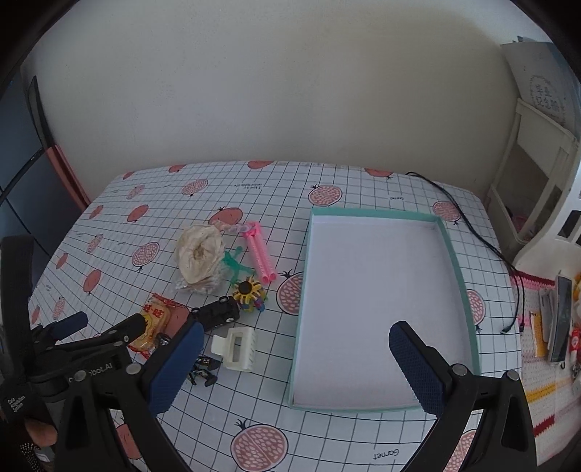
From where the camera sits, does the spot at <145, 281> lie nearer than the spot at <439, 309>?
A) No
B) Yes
A) No
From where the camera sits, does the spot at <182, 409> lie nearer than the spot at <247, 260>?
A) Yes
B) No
A) Yes
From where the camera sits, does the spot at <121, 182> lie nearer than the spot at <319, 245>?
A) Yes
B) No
B) No
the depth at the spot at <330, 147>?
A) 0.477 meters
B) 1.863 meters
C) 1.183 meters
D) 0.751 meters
A) 0.477 meters
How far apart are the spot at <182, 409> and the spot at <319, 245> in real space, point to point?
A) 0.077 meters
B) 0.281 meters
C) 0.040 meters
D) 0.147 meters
B) 0.281 meters
